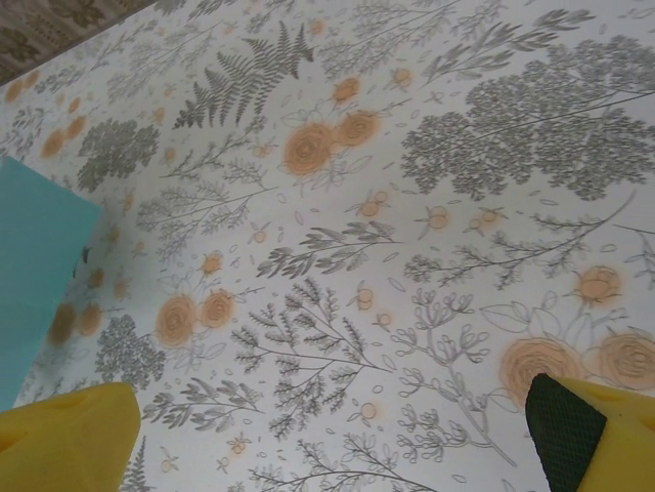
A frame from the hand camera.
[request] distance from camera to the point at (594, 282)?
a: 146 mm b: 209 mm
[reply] b
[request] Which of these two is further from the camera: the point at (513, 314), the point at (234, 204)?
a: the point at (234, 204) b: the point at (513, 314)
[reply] a
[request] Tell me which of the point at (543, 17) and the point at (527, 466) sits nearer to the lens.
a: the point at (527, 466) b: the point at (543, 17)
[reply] a
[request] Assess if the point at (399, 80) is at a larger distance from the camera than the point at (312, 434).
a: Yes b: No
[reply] a
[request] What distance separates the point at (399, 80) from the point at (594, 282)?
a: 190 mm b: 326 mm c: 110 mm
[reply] a
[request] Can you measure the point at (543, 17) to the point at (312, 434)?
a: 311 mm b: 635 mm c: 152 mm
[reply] a
